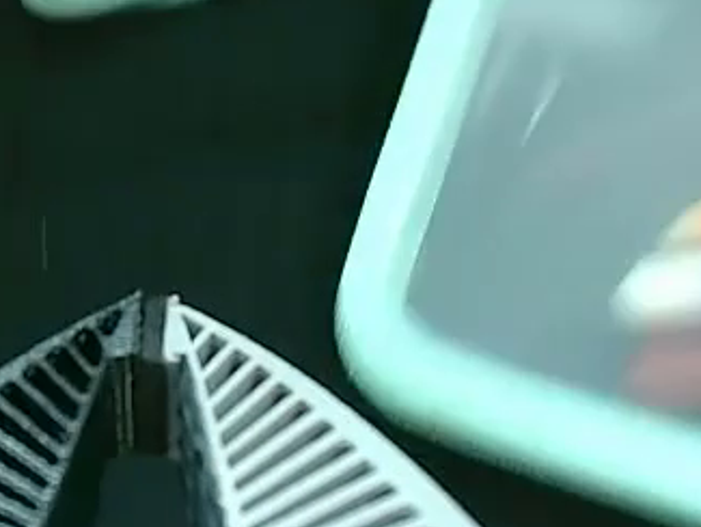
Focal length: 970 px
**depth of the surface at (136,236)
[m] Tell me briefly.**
Roughly 0.269 m.

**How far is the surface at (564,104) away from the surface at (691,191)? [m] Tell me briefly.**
Somewhere around 0.038 m.

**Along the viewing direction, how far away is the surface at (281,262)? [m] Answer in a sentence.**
That's 0.254 m.

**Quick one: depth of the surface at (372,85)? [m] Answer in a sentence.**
The depth is 0.269 m.

